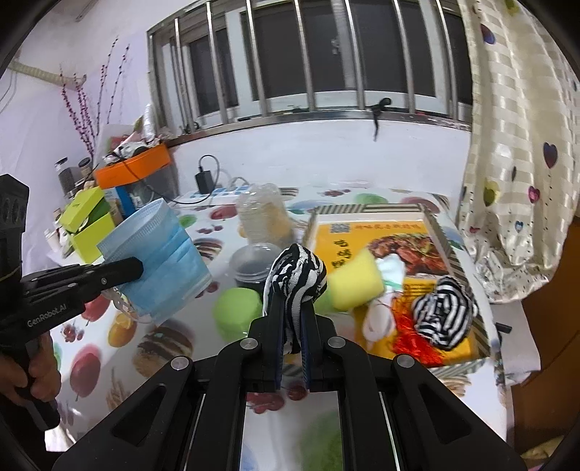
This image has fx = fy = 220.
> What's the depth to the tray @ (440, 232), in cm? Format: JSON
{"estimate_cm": 30.6}
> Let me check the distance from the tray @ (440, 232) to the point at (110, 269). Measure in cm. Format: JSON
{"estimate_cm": 42.6}
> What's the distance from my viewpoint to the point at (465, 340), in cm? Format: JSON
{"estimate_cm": 17.4}
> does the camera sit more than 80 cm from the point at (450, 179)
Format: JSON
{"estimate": false}
